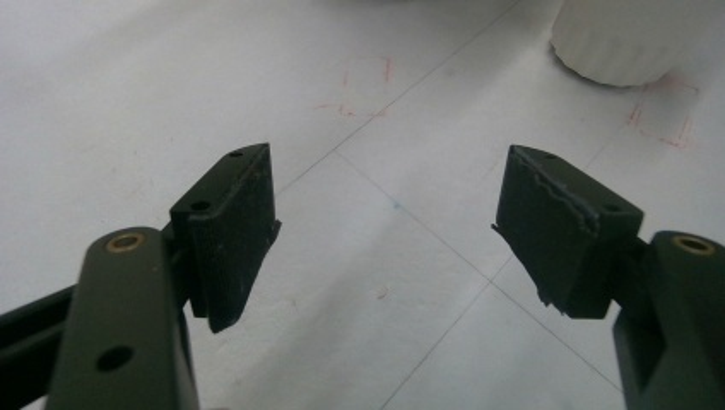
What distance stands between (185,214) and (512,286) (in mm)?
123

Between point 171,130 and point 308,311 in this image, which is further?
point 171,130

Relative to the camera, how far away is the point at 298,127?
18.8cm

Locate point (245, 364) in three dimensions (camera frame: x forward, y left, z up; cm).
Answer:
(13.5, 4.3, -5.8)

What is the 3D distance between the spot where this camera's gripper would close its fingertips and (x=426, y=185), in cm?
6.7

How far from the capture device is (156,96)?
0.658ft

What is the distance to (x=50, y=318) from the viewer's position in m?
0.067

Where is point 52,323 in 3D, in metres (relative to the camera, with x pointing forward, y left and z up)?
(0.067, 0.056, -0.022)

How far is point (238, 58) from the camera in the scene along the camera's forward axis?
0.213m

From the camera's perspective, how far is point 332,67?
0.682 ft

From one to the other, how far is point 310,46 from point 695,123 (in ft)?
0.667

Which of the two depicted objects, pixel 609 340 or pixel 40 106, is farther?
pixel 40 106

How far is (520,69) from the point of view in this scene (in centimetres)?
20.3

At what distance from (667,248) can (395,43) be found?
18.2cm

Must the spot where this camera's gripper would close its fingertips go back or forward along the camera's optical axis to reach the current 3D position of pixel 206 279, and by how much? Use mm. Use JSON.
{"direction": "back", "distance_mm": 29}

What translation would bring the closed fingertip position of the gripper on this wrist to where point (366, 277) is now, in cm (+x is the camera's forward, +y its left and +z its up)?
(4.2, 0.3, -3.4)

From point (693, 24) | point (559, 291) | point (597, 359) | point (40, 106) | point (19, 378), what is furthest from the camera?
point (40, 106)

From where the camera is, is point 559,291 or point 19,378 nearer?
point 19,378

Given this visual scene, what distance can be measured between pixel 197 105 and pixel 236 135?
0.033 meters

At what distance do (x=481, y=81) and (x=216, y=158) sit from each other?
5.64 inches

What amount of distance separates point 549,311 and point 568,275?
68 mm

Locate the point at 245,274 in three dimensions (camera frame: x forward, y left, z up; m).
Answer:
(0.090, 0.029, -0.017)

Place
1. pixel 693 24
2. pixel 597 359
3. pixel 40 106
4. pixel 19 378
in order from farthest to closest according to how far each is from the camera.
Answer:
pixel 40 106
pixel 693 24
pixel 597 359
pixel 19 378

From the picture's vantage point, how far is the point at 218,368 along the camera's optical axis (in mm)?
134

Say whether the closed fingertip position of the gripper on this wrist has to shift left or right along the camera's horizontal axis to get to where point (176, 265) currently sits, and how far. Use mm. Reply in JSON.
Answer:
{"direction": "left", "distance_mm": 43}

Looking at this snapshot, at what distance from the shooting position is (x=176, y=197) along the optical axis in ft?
0.556

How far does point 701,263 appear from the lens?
66 mm
